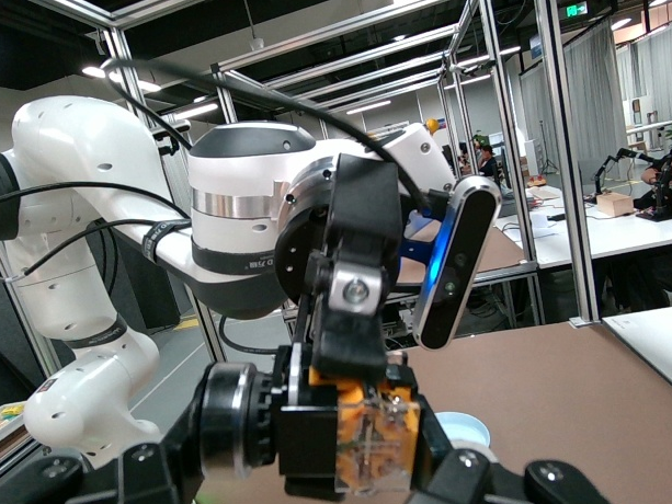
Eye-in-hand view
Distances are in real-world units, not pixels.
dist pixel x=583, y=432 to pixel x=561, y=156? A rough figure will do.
Approx. 70 centimeters.
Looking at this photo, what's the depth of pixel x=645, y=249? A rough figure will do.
Approx. 178 centimeters.
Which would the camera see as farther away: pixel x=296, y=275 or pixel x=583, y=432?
Pixel x=583, y=432.
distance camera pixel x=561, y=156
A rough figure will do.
Approx. 112 centimeters.
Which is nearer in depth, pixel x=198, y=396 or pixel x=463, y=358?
Pixel x=198, y=396.
